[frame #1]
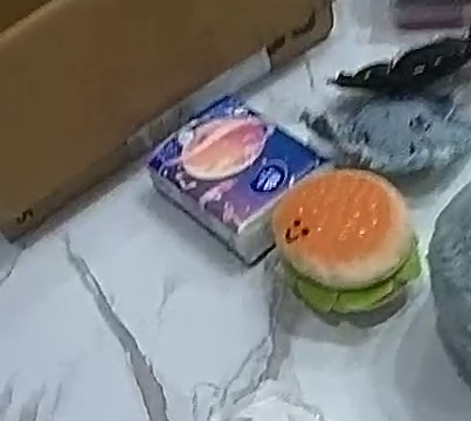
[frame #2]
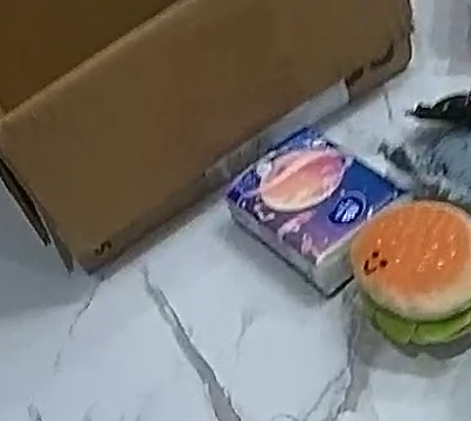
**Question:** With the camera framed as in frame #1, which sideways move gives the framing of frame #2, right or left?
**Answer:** Left

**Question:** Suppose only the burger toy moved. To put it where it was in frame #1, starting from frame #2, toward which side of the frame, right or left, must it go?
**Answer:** Left

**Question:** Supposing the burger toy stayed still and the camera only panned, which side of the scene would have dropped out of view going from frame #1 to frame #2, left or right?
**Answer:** Right

